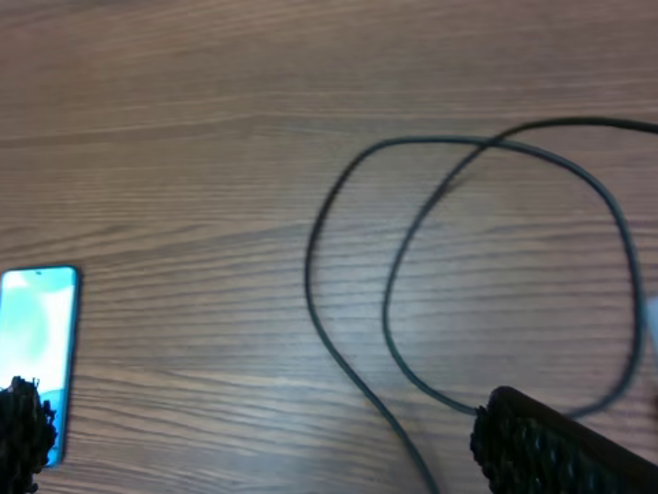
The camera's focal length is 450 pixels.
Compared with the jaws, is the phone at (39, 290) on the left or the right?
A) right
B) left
B
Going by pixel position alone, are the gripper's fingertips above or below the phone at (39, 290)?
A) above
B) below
B
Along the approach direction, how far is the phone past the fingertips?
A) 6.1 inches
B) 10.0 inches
B
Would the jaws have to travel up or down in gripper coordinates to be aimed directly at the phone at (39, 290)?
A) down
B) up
A
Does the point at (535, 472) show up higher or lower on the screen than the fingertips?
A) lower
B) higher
A
